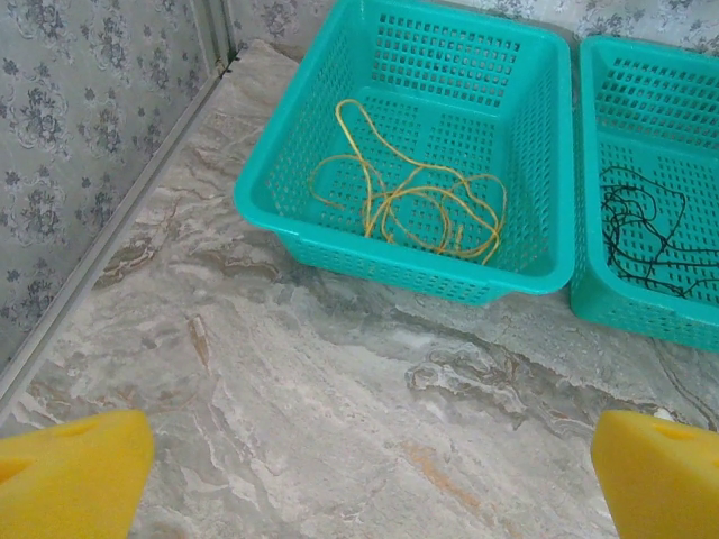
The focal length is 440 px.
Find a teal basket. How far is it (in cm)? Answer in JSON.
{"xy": [463, 89], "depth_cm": 54.5}
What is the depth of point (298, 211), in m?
0.435
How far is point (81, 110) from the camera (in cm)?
42.0
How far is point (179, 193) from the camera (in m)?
0.464
